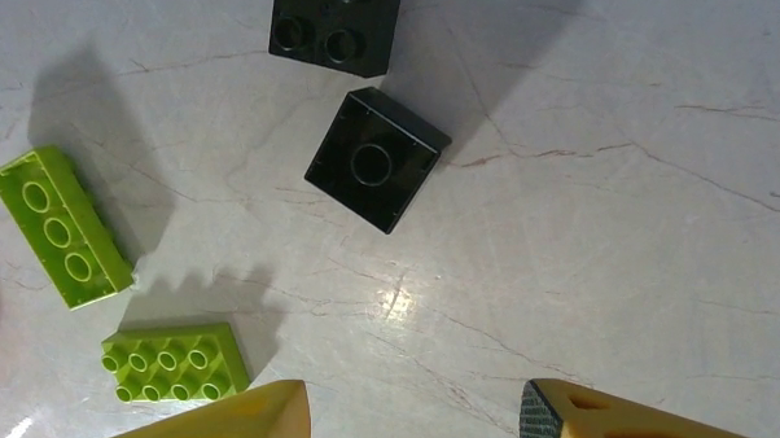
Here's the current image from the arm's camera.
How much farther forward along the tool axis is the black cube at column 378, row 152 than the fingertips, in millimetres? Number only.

75

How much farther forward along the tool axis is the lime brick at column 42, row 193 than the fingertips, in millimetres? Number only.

119

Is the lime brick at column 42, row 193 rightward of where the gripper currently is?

no

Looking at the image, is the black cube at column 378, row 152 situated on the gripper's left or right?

left

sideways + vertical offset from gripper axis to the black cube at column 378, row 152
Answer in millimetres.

left: 11, then up: 23

